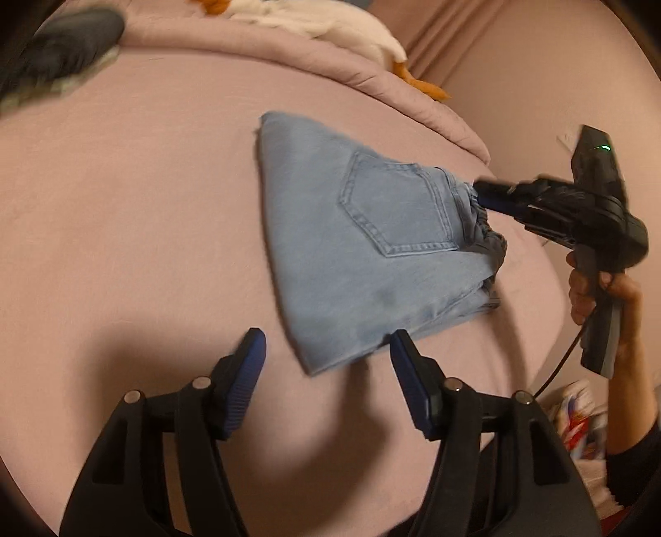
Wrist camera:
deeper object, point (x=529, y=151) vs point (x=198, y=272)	point (x=529, y=151)
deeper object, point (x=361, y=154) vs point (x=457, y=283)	point (x=361, y=154)
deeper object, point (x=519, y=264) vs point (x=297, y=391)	point (x=519, y=264)
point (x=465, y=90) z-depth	111.7 centimeters
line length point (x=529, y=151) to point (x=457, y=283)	134.5 centimeters
